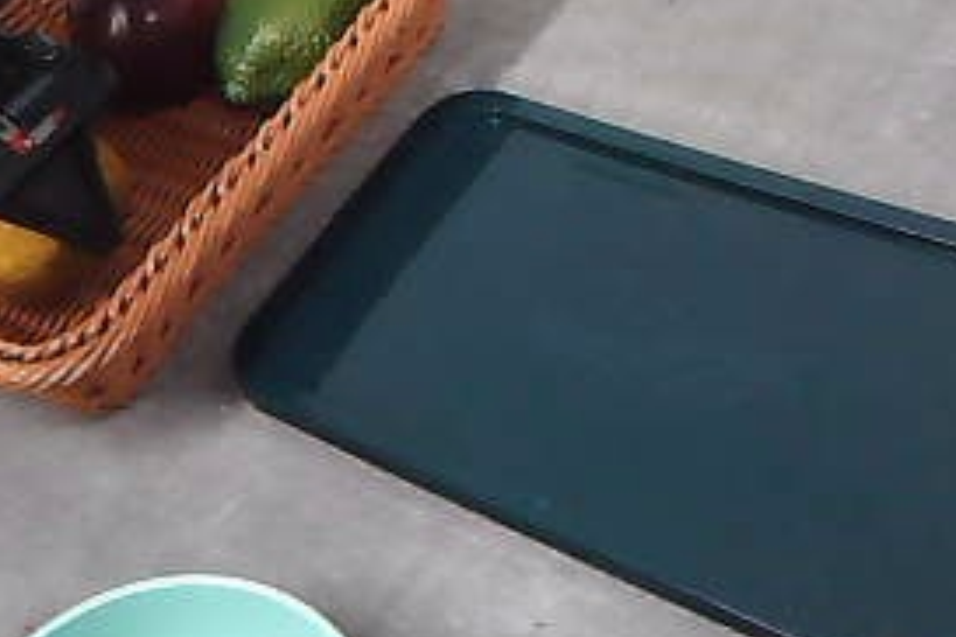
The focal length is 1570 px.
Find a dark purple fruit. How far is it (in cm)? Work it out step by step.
Position in the image: (145, 12)
Opposite edges: (71, 29), (215, 29)
Size in pixels = 215 - 71 = 144 px
Actual size ≈ 5.4 cm
Depth = focal length * actual size / size in pixels = 1570 * 5.4 / 144 = 58.9 cm
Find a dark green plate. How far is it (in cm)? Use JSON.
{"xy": [845, 421], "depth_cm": 47.5}
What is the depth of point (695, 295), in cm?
51.7
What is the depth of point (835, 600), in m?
0.439
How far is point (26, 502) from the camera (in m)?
0.528
